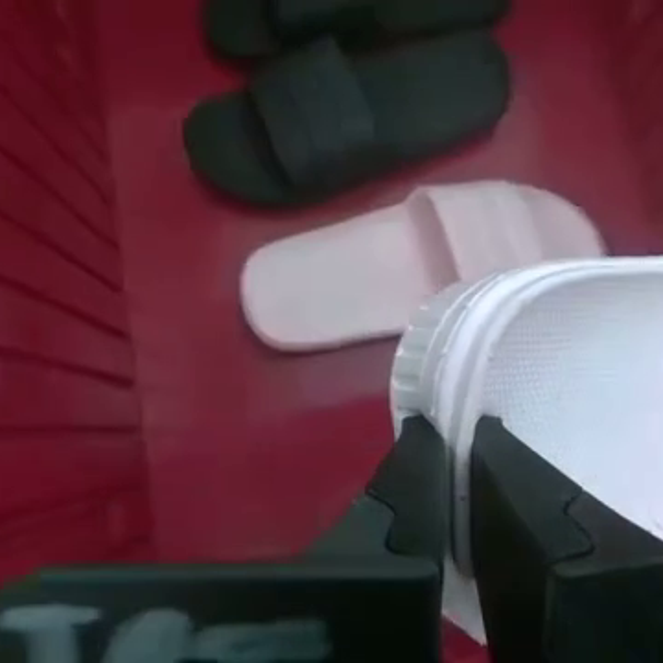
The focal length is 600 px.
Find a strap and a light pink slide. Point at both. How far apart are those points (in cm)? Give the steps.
Strap: at (306, 91), depth: about 39.3 cm
Light pink slide: at (339, 282), depth: about 40.2 cm
Gap across the image: about 12.7 cm
Depth gap = 40.2 - 39.3 = 0.9 cm
Total distance = sqrt(gap across the image^2 + depth gap^2) = sqrt(12.7^2 + 0.9^2) = 12.7 cm
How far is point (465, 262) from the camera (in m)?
0.374
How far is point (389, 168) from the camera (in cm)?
43.4
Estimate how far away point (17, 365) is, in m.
0.250
